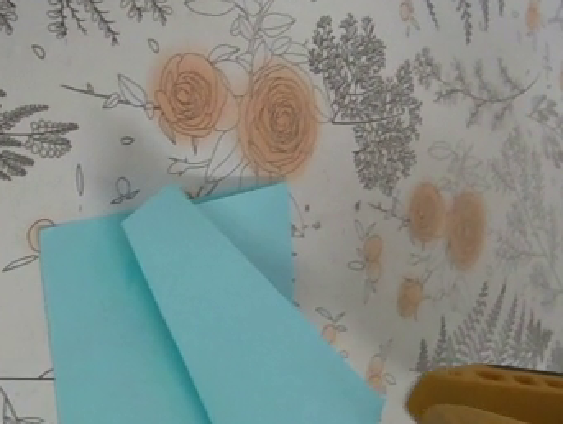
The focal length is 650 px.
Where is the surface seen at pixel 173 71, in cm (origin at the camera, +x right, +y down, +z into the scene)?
(-3.3, -4.3, 19.5)

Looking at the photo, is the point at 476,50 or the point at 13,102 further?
the point at 476,50

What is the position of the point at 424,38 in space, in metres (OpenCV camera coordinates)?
(0.062, -0.077, 0.297)

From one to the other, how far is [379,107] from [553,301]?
0.226 meters

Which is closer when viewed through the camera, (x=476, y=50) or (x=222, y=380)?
(x=222, y=380)

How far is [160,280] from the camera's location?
0.619 ft

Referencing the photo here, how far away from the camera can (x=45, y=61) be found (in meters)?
0.163

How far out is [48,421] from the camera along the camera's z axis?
173 mm

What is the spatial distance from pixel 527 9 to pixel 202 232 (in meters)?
0.264

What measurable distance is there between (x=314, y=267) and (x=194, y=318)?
0.070 meters

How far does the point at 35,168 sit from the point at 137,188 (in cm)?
3.3

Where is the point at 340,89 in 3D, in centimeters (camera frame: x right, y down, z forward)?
(2.2, -4.8, 25.6)

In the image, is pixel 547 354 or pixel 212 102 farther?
pixel 547 354

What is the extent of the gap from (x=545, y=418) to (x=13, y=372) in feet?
0.587

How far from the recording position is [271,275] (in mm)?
235

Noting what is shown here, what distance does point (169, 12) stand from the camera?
19.2cm

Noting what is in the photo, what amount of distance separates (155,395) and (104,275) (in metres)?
0.045

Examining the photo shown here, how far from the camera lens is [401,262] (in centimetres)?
29.8

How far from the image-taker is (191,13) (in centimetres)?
19.8

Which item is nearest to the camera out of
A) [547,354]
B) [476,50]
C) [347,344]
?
[347,344]

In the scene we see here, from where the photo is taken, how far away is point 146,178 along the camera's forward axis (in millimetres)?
191

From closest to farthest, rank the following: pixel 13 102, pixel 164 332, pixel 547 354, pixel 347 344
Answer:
pixel 13 102, pixel 164 332, pixel 347 344, pixel 547 354

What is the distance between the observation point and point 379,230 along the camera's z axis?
28.4 cm
